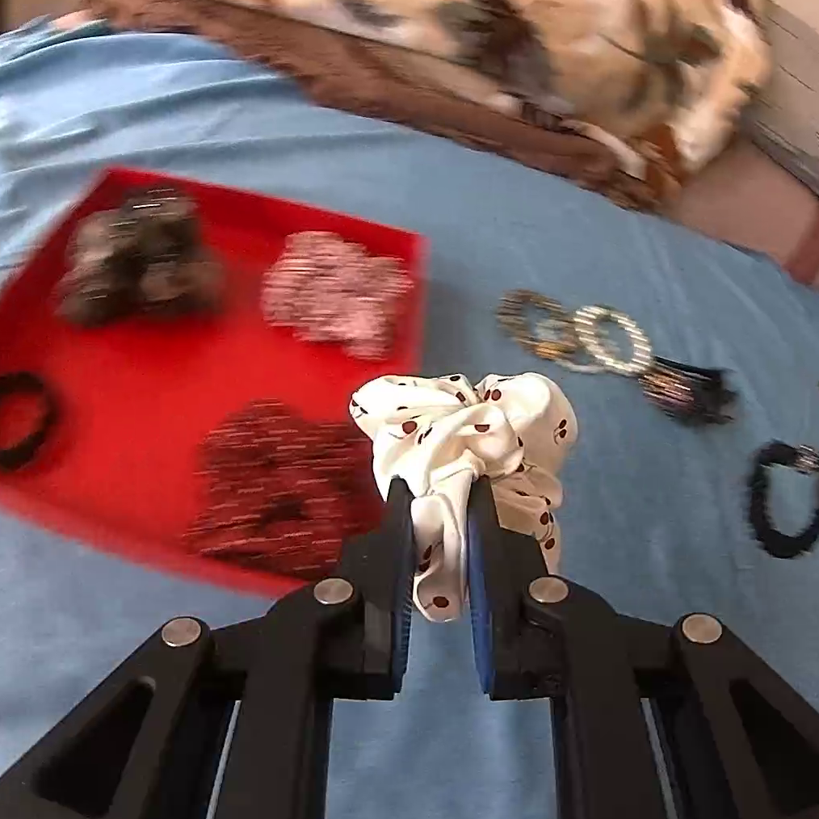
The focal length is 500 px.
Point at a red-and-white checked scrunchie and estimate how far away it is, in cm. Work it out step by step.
Position in the image: (337, 304)
Edge pixels: (270, 268), (399, 319)
Size in the image = √((399 - 270)² + (319 - 268)²) = 139 px
Real size ≈ 8.2 cm
Depth = focal length × real size / size in the image = 500 × 8.2 / 139 = 29.5 cm
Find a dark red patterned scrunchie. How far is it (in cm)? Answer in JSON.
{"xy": [276, 494], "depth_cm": 18.9}
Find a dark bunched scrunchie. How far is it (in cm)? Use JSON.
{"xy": [143, 260], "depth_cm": 22.4}
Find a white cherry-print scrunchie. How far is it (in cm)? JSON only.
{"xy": [470, 430], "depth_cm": 12.0}
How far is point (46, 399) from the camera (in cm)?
19.3
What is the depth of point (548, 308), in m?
0.37
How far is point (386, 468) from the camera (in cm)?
12.2
